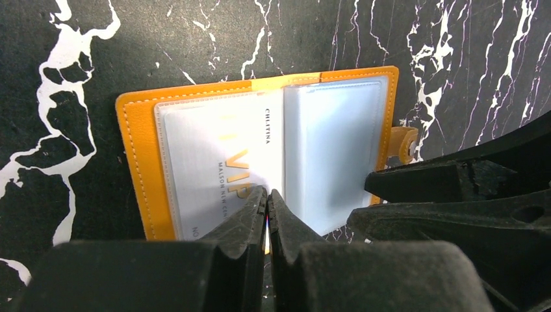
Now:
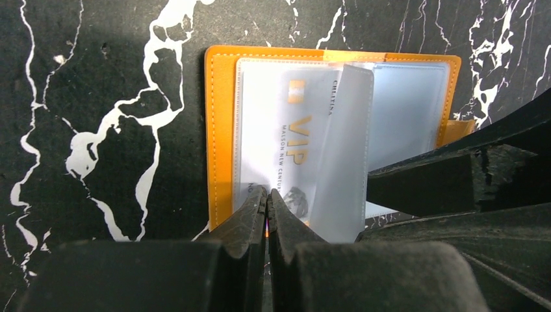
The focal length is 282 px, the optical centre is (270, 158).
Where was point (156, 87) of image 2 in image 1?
[59, 133]
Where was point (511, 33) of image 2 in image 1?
[450, 36]
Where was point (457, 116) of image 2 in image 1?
[404, 121]
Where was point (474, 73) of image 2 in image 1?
[416, 79]
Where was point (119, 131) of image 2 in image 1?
[21, 185]
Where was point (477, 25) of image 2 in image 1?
[414, 31]
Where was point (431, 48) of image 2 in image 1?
[369, 58]
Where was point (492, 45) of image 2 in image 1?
[431, 49]
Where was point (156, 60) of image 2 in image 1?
[53, 105]
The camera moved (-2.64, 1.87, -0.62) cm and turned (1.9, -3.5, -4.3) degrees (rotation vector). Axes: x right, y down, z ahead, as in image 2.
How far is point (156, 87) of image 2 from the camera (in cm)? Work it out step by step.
Match in image 1: (59, 133)
Lens distortion: small
Without the rotation = (59, 133) rotated by (-1.9, 3.5, 4.3) degrees = (87, 129)
Disparity in x = 87 - 156 = -69 px
Pixels from centre = 87 - 270 = -183 px
Depth = (focal length * move right - pixels from centre * move ahead) / disparity = (282 * (-2.64) - (-183) * (-0.62)) / (-69) = (-744.48 - 113.46) / (-69) = -857.94 / (-69) = 12.4 cm
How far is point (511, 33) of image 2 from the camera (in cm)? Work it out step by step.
Match in image 1: (450, 36)
Lens distortion: small
Without the rotation = (450, 36) rotated by (-1.9, 3.5, 4.3) degrees = (481, 57)
Disparity in x = 481 - 511 = -30 px
Pixels from centre = 481 - 270 = 211 px
Depth = (focal length * move right - pixels from centre * move ahead) / disparity = (282 * (-2.64) - 211 * (-0.62)) / (-30) = (-744.48 - (-130.82)) / (-30) = -613.66 / (-30) = 20.5 cm
